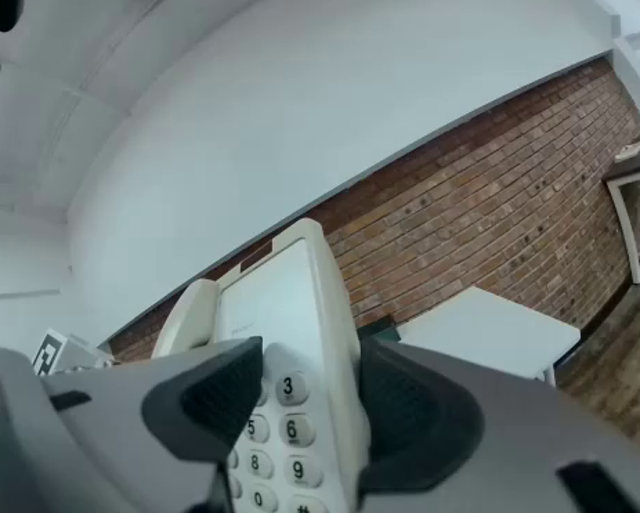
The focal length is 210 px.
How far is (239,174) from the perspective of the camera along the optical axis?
0.937 metres

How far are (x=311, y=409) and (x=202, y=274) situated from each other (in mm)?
1142

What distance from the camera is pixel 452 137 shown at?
841 millimetres

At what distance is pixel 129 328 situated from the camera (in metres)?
1.358

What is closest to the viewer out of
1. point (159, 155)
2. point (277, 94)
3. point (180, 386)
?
point (180, 386)

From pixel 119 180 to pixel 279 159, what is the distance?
1.457 metres

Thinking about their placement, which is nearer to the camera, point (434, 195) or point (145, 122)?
point (434, 195)

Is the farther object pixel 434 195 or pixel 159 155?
pixel 159 155

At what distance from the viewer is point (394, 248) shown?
937mm

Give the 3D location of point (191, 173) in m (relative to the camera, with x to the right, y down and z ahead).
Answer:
(-0.731, -0.464, 1.007)

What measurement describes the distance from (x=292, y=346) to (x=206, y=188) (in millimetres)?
1134

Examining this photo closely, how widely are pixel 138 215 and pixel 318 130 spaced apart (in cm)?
130.9

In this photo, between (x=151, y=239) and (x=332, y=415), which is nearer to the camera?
(x=332, y=415)

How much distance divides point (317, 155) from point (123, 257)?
1.558m

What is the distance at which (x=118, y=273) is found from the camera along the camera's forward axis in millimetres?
1218

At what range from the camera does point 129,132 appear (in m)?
1.162

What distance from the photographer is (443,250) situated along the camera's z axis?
88.8cm

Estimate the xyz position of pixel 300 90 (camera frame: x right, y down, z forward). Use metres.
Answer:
(-0.088, -0.822, 0.852)

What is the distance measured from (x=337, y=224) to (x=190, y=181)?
0.864m

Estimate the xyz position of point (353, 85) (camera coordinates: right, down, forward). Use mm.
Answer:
(168, -801, 796)

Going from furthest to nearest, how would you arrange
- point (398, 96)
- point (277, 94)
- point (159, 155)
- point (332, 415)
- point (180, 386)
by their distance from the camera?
point (159, 155), point (277, 94), point (398, 96), point (332, 415), point (180, 386)

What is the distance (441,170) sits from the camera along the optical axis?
0.868 metres

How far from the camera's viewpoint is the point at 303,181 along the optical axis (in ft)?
2.855
